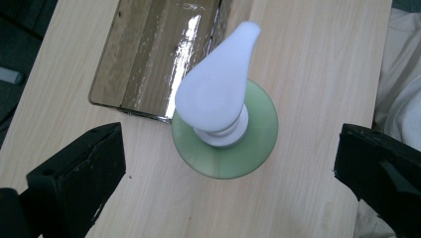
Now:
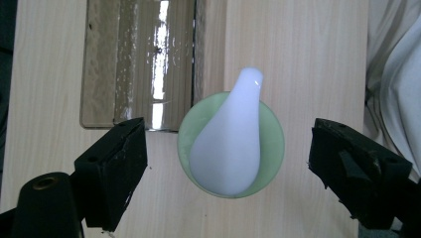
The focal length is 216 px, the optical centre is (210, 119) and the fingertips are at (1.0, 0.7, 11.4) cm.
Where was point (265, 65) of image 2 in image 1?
[276, 80]
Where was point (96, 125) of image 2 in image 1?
[104, 104]
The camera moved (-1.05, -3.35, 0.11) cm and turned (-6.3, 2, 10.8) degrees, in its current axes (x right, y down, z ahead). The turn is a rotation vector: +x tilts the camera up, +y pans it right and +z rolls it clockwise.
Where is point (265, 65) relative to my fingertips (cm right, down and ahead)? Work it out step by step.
Same point in image 1: (276, 80)
Lens distortion: small
Corrected for the turn = (276, 80) rotated by (6.3, -2, -10.8) degrees = (259, 44)
Disparity in y = 44 − 65 = -21 px
Pixels from centre = 44 − 119 = -75 px
Depth = (focal length × move down − pixels from centre × move ahead) / disparity = (216 × (-3.35) − (-75) × 0.11) / (-21) = (-723.6 − (-8.25)) / (-21) = -715.35 / (-21) = 34.1 cm
Right of the camera = (x − centre x) × depth / focal length = (265 − 210) × 34.1 / 216 = 8.7 cm
Down from the camera = (y − centre y) × depth / focal length = (65 − 119) × 34.1 / 216 = -8.5 cm
From the fingertips = (right, down, depth) − fingertips = (8.7, -8.5, 34.1) − (1.0, 0.7, 11.4) = (7.7, -9.2, 22.7) cm
Between the fingers? no
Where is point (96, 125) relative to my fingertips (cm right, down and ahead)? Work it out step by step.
Same point in image 1: (104, 104)
Lens distortion: small
Corrected for the turn = (104, 104) rotated by (6.3, -2, -10.8) degrees = (90, 101)
Disparity in y = 101 − 125 = -24 px
Pixels from centre = 101 − 119 = -18 px
Depth = (focal length × move down − pixels from centre × move ahead) / disparity = (216 × (-3.35) − (-18) × 0.11) / (-24) = (-723.6 − (-1.98)) / (-24) = -721.62 / (-24) = 30.1 cm
Right of the camera = (x − centre x) × depth / focal length = (96 − 210) × 30.1 / 216 = -15.9 cm
Down from the camera = (y − centre y) × depth / focal length = (125 − 119) × 30.1 / 216 = 0.8 cm
From the fingertips = (right, down, depth) − fingertips = (-15.9, 0.8, 30.1) − (1.0, 0.7, 11.4) = (-16.9, 0.1, 18.7) cm
Between the fingers? no
